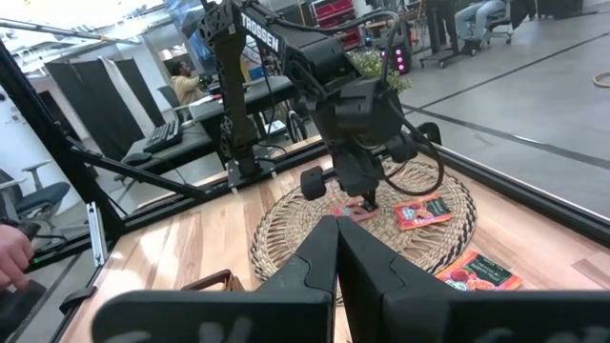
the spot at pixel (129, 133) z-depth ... 3.8 meters
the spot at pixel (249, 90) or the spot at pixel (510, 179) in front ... The spot at pixel (510, 179)
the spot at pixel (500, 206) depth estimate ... 0.4 meters
